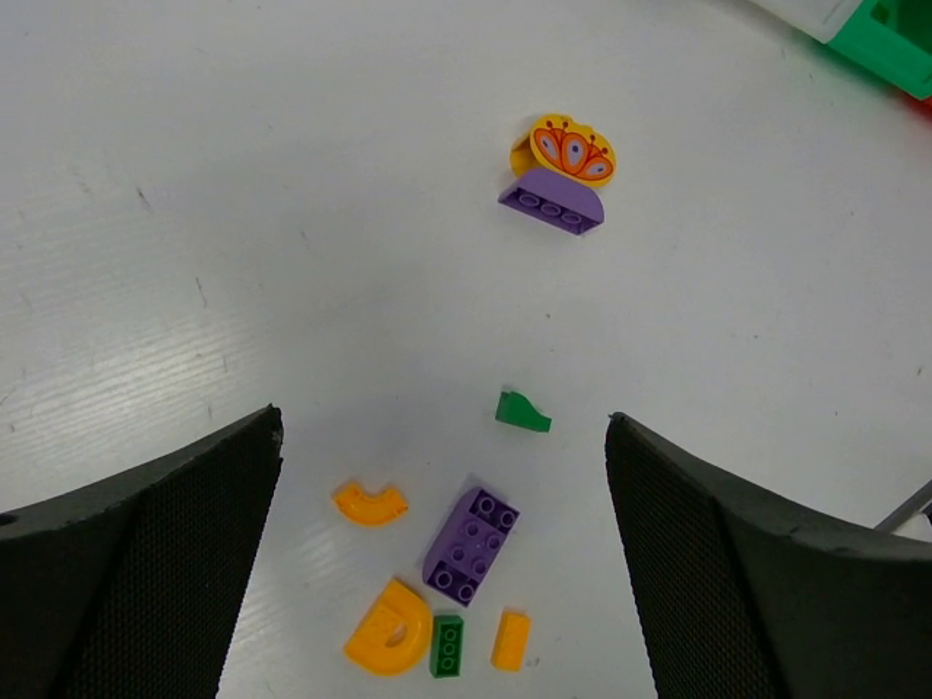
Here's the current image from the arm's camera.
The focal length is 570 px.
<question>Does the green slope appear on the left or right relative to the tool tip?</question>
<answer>Right.</answer>
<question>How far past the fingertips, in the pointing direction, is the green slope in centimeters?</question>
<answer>Roughly 11.8 cm.</answer>
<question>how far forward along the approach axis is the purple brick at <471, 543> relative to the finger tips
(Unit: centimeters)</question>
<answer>Roughly 4.5 cm.</answer>
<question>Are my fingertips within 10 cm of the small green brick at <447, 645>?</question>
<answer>No.</answer>
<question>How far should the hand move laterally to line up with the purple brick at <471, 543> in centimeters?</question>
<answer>0.9 cm right.</answer>
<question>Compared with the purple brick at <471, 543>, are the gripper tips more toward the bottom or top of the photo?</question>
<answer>Top.</answer>
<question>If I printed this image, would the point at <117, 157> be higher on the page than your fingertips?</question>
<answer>Yes.</answer>
